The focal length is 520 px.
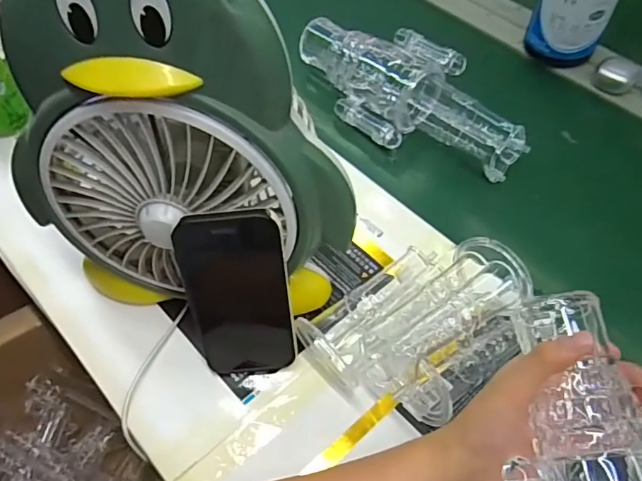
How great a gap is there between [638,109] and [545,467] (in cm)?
51.4

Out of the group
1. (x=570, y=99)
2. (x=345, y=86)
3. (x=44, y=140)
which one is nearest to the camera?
(x=44, y=140)

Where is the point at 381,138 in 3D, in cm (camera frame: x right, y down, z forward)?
(6.8, -11.3, 60.3)

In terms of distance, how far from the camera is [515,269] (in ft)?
1.292

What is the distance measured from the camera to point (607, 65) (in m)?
0.666

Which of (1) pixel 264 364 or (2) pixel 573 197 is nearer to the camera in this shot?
(1) pixel 264 364

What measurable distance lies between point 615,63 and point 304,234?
0.503 m

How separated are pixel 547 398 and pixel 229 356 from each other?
0.274m

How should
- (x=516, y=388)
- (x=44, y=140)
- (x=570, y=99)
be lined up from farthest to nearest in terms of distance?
(x=570, y=99) → (x=44, y=140) → (x=516, y=388)

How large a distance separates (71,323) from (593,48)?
2.227 ft

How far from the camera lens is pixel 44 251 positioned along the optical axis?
49.3cm

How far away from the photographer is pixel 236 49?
30.6cm

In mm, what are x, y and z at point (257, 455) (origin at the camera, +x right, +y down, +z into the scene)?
(-52, 175, 400)

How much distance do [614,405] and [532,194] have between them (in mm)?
557

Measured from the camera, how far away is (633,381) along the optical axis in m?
0.317

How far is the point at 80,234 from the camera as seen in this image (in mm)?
411

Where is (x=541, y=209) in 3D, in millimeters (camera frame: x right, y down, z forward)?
(337, -43, 804)

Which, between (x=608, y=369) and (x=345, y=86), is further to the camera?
(x=345, y=86)

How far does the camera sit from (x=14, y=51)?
326 millimetres

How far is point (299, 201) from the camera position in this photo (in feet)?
1.228

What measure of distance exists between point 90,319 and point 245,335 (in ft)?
0.464

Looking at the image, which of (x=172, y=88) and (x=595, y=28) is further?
(x=595, y=28)

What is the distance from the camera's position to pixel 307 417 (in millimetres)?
416
